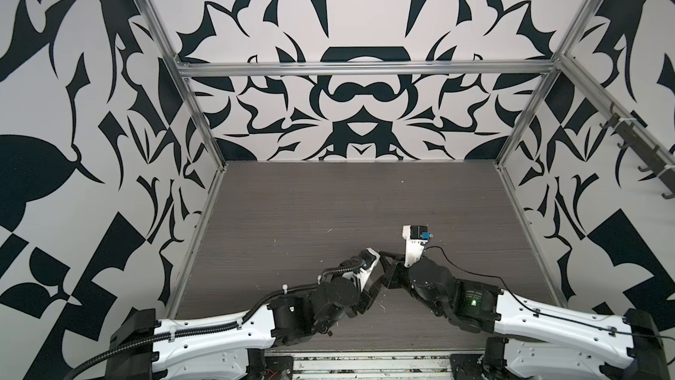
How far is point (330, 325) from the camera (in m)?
0.565
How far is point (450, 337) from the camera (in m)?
0.803
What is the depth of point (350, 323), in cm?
83.4
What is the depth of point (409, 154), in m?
1.268
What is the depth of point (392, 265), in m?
0.624
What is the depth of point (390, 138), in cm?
118.9
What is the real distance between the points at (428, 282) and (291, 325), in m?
0.250
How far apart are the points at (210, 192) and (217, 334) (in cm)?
84.2
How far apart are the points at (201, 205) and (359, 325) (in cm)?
75.8
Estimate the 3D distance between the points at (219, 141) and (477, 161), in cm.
107.6
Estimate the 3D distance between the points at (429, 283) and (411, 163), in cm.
80.9
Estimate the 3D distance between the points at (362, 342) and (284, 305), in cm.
35.9
